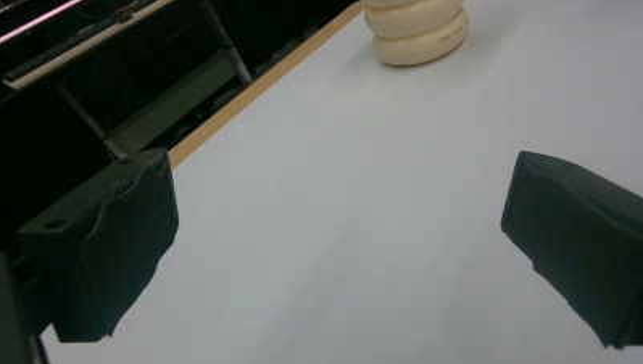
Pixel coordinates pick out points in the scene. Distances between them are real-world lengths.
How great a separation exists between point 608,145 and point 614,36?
0.14 metres

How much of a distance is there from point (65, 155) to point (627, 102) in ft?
5.68

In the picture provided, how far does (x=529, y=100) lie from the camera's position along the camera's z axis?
27.6 centimetres

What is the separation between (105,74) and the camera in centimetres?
148.8

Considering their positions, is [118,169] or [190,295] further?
[190,295]

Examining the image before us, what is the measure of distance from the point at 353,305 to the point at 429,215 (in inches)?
3.03

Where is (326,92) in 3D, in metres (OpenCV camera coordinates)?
(0.006, -0.106, 0.416)

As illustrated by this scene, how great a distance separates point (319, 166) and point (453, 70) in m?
0.17

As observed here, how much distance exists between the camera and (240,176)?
1.145 ft

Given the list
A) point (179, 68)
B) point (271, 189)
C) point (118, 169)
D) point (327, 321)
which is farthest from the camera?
point (179, 68)

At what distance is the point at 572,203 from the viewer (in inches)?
2.80

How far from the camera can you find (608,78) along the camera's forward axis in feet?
0.86

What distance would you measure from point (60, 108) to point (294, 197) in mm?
1510

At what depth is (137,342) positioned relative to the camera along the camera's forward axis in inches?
9.40

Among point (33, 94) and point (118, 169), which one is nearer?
point (118, 169)

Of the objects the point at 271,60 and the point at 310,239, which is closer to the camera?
the point at 310,239

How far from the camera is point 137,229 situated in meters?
0.07

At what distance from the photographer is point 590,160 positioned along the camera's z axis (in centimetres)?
21.6

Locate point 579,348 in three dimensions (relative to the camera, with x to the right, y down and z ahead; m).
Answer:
(0.110, 0.071, 0.151)

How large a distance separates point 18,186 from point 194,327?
154.6cm

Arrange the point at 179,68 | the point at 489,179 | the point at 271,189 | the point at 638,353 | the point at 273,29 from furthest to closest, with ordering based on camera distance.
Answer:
the point at 273,29
the point at 179,68
the point at 271,189
the point at 489,179
the point at 638,353

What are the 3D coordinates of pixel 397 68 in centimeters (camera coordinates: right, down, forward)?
(8.5, -12.8, 39.5)

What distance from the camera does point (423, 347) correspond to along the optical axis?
0.568 feet
